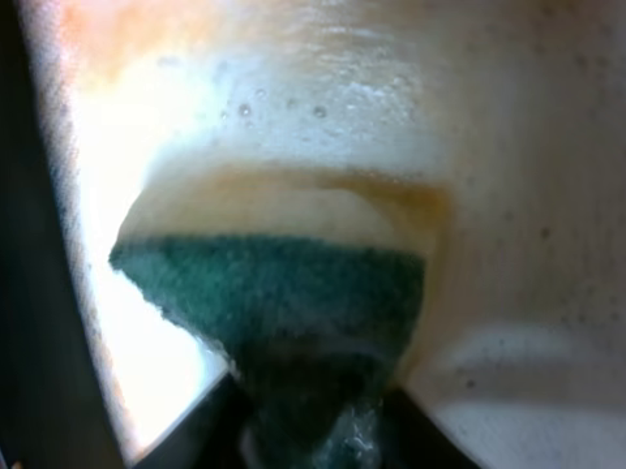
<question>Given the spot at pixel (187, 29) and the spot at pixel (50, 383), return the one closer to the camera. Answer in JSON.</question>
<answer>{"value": "spot at pixel (187, 29)"}</answer>
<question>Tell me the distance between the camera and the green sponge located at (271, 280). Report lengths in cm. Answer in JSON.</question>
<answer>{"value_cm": 7.0}</answer>
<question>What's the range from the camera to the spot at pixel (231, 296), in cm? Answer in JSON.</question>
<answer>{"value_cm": 7.0}</answer>
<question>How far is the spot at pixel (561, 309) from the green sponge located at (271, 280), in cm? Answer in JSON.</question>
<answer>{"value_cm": 5.2}</answer>
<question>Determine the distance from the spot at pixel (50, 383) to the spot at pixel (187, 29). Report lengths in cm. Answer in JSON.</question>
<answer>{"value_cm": 8.6}</answer>
